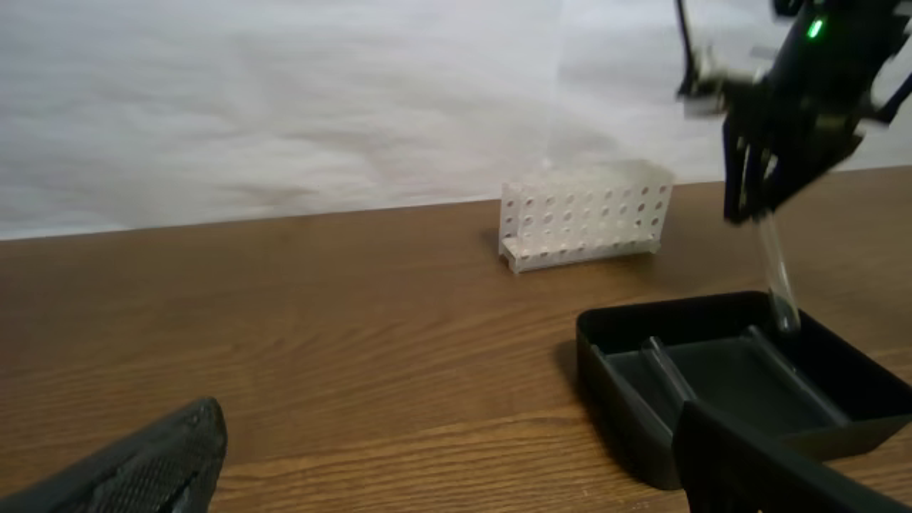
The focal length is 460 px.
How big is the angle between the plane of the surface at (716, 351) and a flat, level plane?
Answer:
Around 2 degrees.
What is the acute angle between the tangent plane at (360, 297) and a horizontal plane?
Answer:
Around 0 degrees.
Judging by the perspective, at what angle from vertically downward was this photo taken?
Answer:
Around 61 degrees.
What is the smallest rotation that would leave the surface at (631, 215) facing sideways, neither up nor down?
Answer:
Around 0 degrees.
